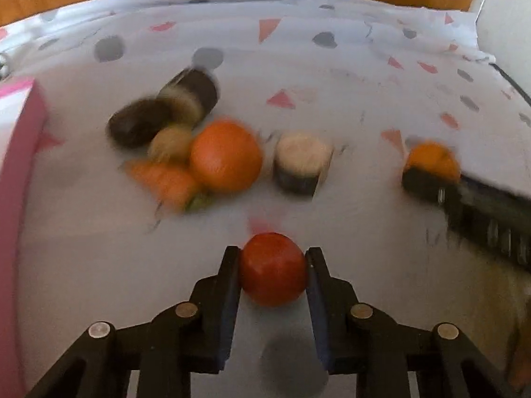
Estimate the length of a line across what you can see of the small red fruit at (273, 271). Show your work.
Physical span ≈ 3.1 cm
Edges: (273, 231), (273, 307)
Span in pixels = 307 − 231 = 76 px
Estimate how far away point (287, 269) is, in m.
0.105
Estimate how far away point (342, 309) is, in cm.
7.9
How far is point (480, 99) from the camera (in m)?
0.306
